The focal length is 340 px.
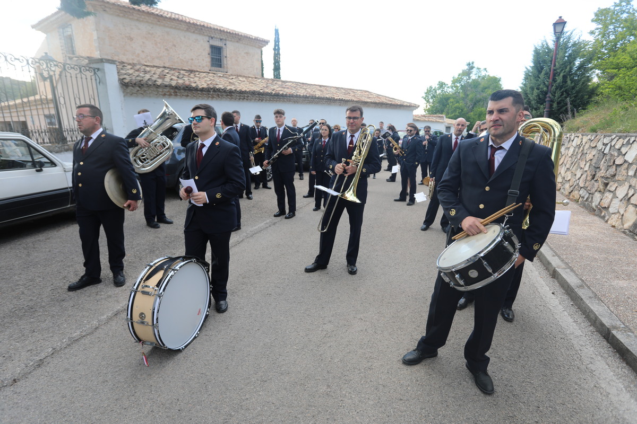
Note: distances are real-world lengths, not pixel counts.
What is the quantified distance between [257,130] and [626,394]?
981cm

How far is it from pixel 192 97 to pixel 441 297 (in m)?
14.5

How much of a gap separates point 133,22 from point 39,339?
880 inches

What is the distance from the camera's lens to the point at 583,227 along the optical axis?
6445 mm

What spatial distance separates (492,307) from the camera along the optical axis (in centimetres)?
237

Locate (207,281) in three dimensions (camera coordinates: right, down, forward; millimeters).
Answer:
(-1022, 645, 3131)

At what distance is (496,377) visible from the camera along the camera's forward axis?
262 centimetres

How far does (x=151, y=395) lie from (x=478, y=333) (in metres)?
2.37

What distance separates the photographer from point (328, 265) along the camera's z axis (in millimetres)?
4785

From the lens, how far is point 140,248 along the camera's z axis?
5332mm

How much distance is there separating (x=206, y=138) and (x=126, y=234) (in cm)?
377

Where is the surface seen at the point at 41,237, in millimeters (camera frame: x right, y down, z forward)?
(-4701, 436, 5746)

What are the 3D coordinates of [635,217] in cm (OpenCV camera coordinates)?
(553, 10, 592)

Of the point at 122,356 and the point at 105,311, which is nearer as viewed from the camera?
the point at 122,356

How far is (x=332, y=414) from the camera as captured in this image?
7.33 feet

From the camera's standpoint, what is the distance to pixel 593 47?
17.8m

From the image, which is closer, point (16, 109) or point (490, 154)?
point (490, 154)

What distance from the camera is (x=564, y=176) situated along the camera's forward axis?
10086 mm

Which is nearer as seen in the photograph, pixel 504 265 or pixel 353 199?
pixel 504 265

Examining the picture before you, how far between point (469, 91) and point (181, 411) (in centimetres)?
8634

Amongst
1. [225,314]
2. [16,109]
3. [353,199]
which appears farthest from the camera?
[16,109]

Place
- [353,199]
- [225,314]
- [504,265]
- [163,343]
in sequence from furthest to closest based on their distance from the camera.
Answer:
[353,199] → [225,314] → [163,343] → [504,265]

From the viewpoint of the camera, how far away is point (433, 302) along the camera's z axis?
103 inches
